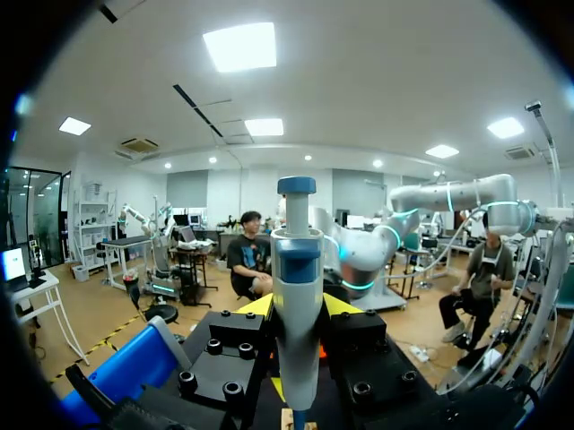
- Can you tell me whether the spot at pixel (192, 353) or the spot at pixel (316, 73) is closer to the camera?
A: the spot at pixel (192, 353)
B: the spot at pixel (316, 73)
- A
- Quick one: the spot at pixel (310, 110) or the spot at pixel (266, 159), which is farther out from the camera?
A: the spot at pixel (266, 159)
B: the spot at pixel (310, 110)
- A
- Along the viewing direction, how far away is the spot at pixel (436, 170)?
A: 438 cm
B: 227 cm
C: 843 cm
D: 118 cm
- A
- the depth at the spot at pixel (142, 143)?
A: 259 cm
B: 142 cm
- A
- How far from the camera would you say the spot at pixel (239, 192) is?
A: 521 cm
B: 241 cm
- A
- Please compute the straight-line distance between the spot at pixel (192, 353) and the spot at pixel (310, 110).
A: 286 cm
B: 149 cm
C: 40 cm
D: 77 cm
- A
